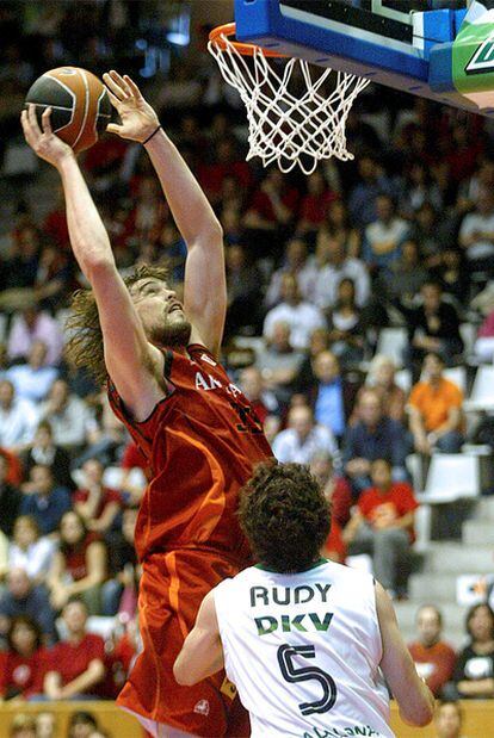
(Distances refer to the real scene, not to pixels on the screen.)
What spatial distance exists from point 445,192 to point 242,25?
28.0 feet

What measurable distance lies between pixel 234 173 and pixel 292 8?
32.0ft

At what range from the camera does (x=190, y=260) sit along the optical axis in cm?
480

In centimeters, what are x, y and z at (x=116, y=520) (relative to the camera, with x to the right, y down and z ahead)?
(-100, 116, 1063)

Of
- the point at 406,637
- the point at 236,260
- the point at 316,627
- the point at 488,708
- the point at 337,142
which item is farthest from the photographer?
the point at 236,260

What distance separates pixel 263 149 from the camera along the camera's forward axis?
5227mm

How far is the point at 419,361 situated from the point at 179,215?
669cm

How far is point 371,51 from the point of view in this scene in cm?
467

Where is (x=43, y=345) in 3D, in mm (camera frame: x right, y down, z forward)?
(-1878, -220, 12844)

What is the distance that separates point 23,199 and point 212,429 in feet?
39.7

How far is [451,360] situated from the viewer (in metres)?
11.2

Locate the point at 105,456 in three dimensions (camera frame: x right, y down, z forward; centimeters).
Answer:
(-118, 72, 1157)

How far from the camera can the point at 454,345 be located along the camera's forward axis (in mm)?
11289

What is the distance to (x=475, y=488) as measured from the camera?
10508 mm

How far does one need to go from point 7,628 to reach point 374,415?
3.10 meters

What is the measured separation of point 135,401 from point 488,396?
7062 millimetres

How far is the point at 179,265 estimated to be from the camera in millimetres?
12797

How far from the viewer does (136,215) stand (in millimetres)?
14430

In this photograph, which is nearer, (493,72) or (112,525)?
(493,72)

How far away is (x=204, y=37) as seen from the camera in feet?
50.9

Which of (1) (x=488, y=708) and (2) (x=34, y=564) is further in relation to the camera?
(2) (x=34, y=564)

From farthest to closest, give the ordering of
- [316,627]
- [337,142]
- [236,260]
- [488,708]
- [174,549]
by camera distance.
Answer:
[236,260] > [488,708] > [337,142] > [174,549] > [316,627]
